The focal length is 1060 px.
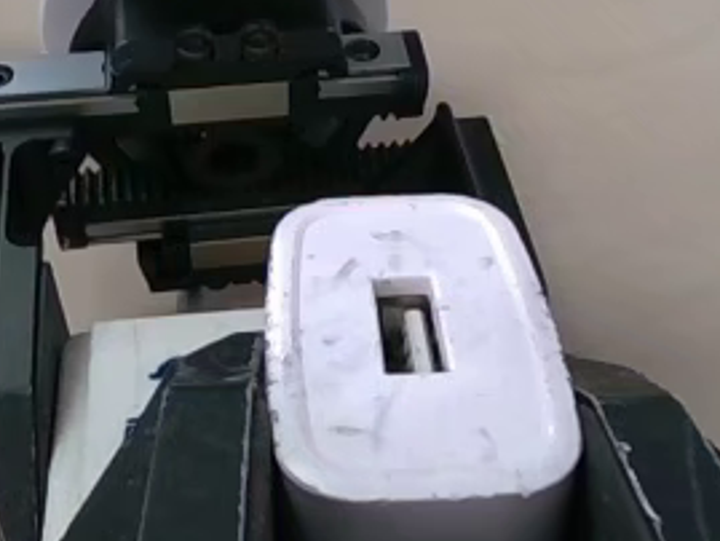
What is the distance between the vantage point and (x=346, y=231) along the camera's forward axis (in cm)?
9.1

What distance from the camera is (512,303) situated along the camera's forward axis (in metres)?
0.085

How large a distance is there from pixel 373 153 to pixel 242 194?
23 mm

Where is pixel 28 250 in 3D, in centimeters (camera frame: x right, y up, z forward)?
(-4.6, 0.3, 14.4)

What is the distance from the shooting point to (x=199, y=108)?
15.6 cm

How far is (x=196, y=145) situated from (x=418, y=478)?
0.332 ft

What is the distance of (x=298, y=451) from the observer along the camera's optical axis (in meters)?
0.073

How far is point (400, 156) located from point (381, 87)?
0.66 inches

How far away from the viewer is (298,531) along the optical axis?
7.4 cm

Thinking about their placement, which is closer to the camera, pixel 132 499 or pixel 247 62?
pixel 132 499

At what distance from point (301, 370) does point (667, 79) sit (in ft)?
0.823

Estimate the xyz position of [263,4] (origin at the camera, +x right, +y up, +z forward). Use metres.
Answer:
(-0.015, 0.041, 0.160)

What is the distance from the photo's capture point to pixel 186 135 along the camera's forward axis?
0.161 meters

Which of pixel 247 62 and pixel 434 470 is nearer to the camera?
pixel 434 470

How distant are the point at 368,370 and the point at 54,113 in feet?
0.294

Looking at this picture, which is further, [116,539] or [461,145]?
[461,145]

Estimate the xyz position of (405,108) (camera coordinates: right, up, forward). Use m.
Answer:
(0.007, 0.025, 0.163)

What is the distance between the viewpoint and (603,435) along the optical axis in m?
0.076

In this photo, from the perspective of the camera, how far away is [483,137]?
0.163 m

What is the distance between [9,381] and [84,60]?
0.051 meters

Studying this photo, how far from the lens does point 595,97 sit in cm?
29.4
